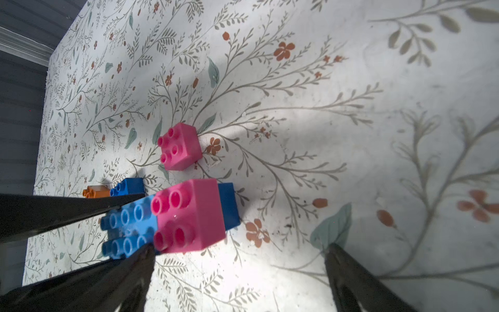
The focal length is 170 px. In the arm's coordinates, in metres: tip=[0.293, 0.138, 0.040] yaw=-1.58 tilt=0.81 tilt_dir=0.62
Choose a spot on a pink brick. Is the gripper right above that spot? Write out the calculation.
Pink brick: pixel (186, 206)
Spot straight below the gripper: (267, 237)
Error right in the image ≈ -0.017 m
Error up in the image ≈ 0.024 m
Image right, in the arm's axes = (cos(yaw), sin(yaw)) = (cos(-1.58), sin(-1.58)) = (-0.009, -1.000)
Image up, in the arm's axes = (-sin(yaw), cos(yaw)) = (1.000, -0.009)
Move = error right · image right + error up · image up = -0.017 · (-0.009, -1.000) + 0.024 · (1.000, -0.009) = (0.024, 0.017) m
Target = tip + move = (0.293, 0.138) + (0.024, 0.017) = (0.317, 0.155) m
Length of the move = √(0.024² + 0.017²) = 0.029 m
Lined up (within 0.02 m)? 0.029 ≥ 0.02, so no
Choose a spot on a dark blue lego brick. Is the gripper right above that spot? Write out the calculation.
Dark blue lego brick: pixel (226, 187)
Spot straight below the gripper: (267, 237)
Error right in the image ≈ -0.027 m
Error up in the image ≈ 0.032 m
Image right, in the arm's axes = (cos(yaw), sin(yaw)) = (cos(-1.58), sin(-1.58)) = (-0.009, -1.000)
Image up, in the arm's axes = (-sin(yaw), cos(yaw)) = (1.000, -0.009)
Move = error right · image right + error up · image up = -0.027 · (-0.009, -1.000) + 0.032 · (1.000, -0.009) = (0.032, 0.027) m
Target = tip + move = (0.293, 0.138) + (0.032, 0.027) = (0.325, 0.165) m
Length of the move = √(0.032² + 0.027²) = 0.042 m
Lined up (within 0.02 m)? 0.042 ≥ 0.02, so no
